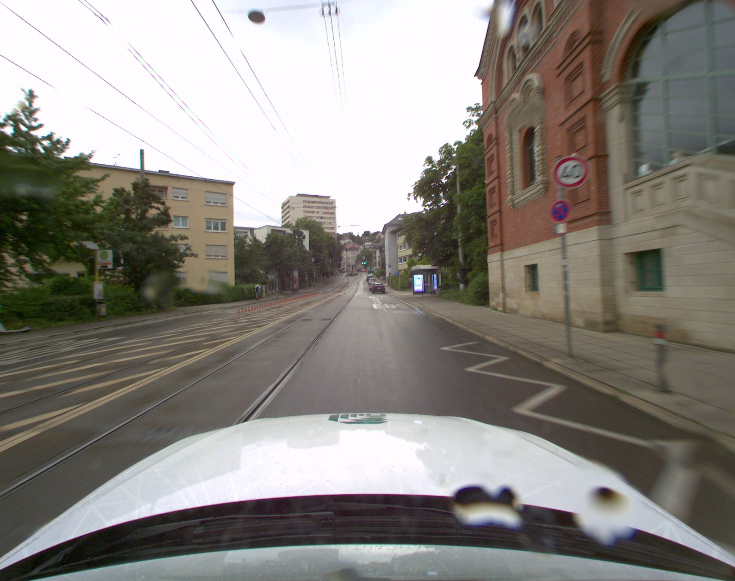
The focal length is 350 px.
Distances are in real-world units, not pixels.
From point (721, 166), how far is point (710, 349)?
320 cm

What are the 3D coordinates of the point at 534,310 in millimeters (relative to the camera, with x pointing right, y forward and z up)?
(5928, 12947, -705)

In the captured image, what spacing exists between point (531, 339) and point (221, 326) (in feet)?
35.3

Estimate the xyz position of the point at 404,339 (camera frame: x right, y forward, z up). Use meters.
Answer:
(0.97, 9.57, -1.29)

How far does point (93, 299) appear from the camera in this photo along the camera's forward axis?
17145 mm

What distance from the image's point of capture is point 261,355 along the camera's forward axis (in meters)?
7.48

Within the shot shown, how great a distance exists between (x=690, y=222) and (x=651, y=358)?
2.82m

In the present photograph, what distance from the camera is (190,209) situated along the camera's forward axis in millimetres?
34560

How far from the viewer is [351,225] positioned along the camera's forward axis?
25.1 m

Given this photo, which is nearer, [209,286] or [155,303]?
[155,303]

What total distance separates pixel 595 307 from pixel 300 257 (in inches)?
2752

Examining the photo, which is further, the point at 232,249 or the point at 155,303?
the point at 232,249

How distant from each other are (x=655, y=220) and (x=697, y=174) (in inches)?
42.7

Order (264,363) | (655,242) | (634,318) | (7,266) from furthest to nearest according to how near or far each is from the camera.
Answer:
(7,266) → (634,318) → (655,242) → (264,363)

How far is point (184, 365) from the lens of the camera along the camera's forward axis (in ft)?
22.1

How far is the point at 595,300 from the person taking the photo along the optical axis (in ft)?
30.8

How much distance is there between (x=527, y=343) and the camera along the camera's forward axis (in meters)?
8.35

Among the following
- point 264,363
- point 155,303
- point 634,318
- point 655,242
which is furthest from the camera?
point 155,303

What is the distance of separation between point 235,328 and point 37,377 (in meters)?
7.06

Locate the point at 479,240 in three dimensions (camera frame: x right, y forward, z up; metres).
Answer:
(6.84, 22.11, 3.07)

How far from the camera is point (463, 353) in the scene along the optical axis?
7.68 metres

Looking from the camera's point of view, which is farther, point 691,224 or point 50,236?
point 50,236

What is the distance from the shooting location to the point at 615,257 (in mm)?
9026
